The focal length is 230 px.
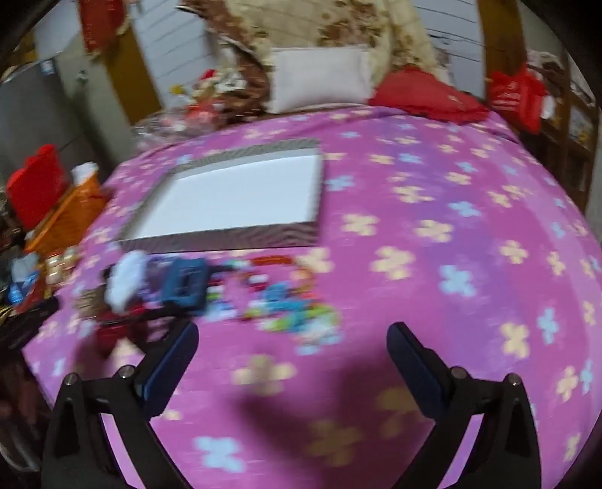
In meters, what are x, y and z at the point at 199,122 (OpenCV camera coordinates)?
(-0.374, -0.561, 0.781)

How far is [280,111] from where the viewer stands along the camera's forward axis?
2.532ft

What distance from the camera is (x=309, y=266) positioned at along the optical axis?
0.773 feet

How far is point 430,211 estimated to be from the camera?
0.249 m

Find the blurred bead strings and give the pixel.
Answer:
[290,301]

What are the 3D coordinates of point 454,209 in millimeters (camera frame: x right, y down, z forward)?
(216, -63, 243)

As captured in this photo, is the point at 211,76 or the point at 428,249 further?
the point at 211,76

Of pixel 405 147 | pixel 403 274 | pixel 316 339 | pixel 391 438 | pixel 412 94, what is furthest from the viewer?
pixel 412 94

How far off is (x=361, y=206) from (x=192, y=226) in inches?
9.68

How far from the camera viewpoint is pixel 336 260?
232 mm

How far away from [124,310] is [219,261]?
5.39 inches

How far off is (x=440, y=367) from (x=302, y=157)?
0.402m

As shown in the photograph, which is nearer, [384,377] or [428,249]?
[384,377]

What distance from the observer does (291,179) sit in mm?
354

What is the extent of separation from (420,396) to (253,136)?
63.3 cm

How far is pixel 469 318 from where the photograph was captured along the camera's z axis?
0.509 ft

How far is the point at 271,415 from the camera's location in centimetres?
14.6

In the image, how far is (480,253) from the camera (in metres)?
0.193
